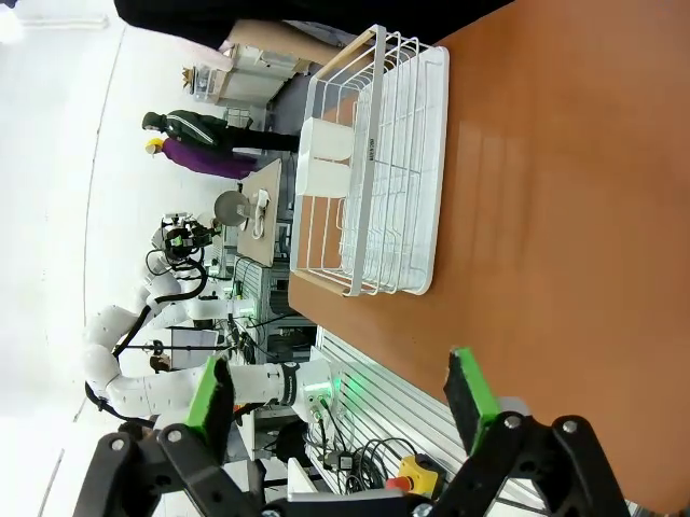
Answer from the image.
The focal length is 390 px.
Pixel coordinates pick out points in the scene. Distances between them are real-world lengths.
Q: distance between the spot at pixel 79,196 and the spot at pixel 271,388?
Somewhere around 5.027 m.
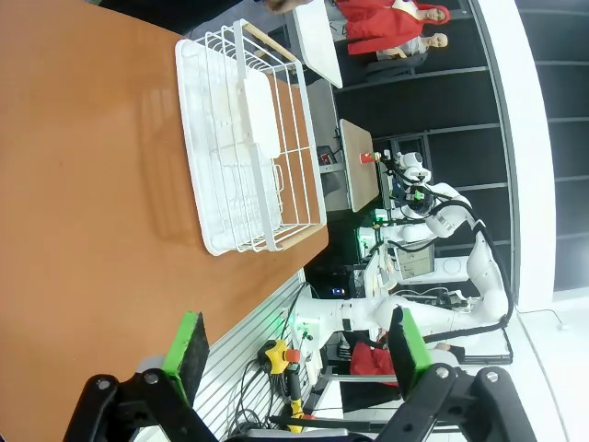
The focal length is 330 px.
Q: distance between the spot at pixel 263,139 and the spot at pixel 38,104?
Somewhere around 0.367 m.
